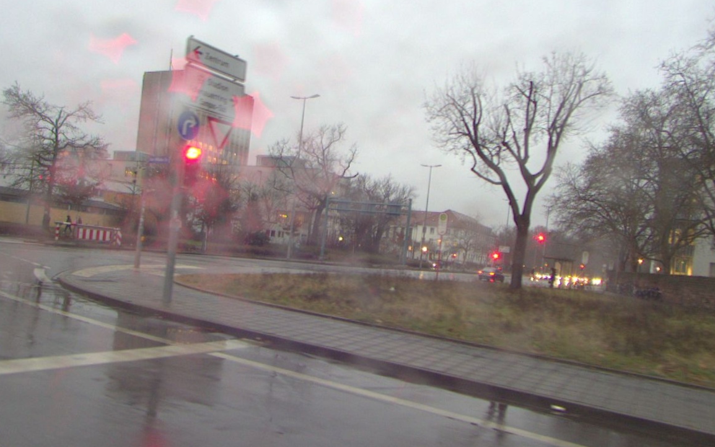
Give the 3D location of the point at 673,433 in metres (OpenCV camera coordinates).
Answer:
(3.65, 2.35, 7.33)

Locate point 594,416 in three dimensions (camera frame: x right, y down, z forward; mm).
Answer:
(2906, 2304, 7697)

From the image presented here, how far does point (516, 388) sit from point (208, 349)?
429 centimetres

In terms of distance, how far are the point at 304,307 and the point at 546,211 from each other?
57.3 m

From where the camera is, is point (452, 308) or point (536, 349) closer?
point (536, 349)

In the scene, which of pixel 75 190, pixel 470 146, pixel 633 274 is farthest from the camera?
pixel 633 274

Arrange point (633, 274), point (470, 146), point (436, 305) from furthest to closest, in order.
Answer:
point (633, 274), point (470, 146), point (436, 305)

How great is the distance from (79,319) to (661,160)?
4026cm

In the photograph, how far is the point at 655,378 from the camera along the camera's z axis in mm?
10026

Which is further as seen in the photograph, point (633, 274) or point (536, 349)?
point (633, 274)

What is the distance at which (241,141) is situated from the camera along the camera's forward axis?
12.9 meters

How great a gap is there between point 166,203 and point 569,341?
334 inches

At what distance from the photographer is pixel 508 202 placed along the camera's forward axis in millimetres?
27890

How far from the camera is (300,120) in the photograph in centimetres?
1312

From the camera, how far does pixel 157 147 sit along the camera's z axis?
1234 centimetres

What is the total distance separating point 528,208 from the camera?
91.3 ft

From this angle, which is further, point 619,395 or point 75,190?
point 75,190

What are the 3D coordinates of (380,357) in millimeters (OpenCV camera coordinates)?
(332, 1972, 9333)

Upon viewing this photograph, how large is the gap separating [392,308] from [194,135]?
5.77 m

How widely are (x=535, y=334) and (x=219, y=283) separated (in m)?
8.39

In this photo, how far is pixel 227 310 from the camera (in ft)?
40.5

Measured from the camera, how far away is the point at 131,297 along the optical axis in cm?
1239

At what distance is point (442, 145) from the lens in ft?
89.7
